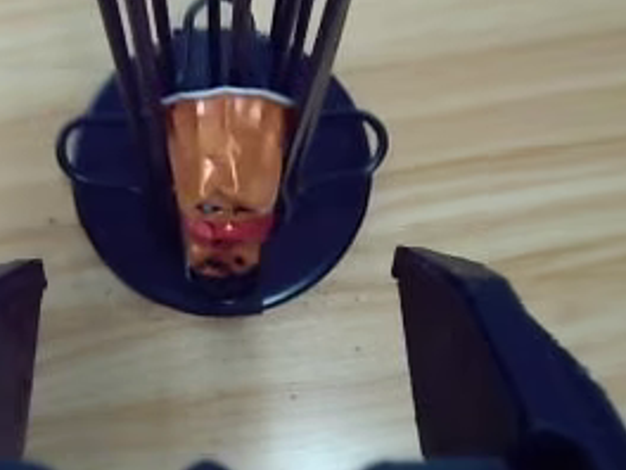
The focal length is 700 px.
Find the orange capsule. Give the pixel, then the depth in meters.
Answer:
(221, 172), 0.161 meters

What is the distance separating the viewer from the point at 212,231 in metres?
0.19

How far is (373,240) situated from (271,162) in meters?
0.11

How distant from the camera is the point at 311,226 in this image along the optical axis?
0.26m

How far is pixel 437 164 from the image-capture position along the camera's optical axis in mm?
279

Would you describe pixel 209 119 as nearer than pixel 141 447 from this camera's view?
Yes

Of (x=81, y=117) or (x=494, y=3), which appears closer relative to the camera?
(x=81, y=117)

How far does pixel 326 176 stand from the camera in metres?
0.26

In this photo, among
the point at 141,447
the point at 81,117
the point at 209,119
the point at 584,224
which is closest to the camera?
the point at 209,119

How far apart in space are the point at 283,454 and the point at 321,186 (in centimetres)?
9.7

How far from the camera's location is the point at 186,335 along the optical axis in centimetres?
24.8

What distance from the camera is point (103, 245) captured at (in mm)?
247

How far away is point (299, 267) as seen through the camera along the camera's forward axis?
253mm

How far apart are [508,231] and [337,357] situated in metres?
0.08

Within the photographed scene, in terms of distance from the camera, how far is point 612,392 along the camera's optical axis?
266 millimetres

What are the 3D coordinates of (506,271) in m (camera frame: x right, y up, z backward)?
(0.070, -0.014, -0.272)

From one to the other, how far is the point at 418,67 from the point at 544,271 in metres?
0.09

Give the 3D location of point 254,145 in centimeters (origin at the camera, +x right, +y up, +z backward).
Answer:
(-1.3, 2.0, -16.2)
